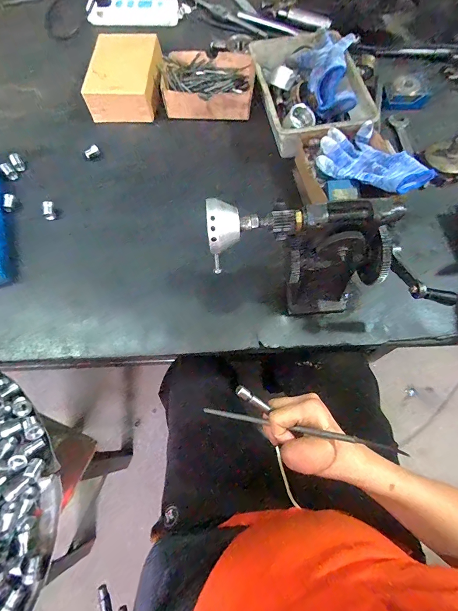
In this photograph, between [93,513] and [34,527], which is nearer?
[34,527]

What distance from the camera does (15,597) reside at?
349 millimetres

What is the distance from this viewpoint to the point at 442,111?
0.673 metres

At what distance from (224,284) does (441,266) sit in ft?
1.102

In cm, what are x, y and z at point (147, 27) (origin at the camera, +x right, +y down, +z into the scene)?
(-19.1, -64.9, 73.7)

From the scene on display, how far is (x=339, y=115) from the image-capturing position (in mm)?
561

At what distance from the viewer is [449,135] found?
26.18 inches

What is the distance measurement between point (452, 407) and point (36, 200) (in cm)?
119.9

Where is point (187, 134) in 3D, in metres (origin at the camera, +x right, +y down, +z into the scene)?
(-0.080, -0.328, 0.604)

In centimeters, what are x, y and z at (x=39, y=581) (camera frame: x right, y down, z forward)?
(-21.3, 30.9, 35.4)

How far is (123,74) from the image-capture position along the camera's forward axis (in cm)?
56.8

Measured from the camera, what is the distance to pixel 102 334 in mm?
445

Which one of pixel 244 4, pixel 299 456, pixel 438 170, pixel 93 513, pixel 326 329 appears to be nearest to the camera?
pixel 299 456

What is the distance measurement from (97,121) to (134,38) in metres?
0.174

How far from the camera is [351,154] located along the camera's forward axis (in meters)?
0.511

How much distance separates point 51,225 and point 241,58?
48.2cm

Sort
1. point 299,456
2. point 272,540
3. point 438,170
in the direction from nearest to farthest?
point 299,456 → point 272,540 → point 438,170

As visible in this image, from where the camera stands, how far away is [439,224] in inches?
19.98

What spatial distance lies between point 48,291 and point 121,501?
671mm

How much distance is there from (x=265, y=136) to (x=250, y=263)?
0.982 feet

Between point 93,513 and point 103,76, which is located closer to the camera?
point 103,76

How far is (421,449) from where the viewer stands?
100.2cm

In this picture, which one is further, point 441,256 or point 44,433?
point 441,256
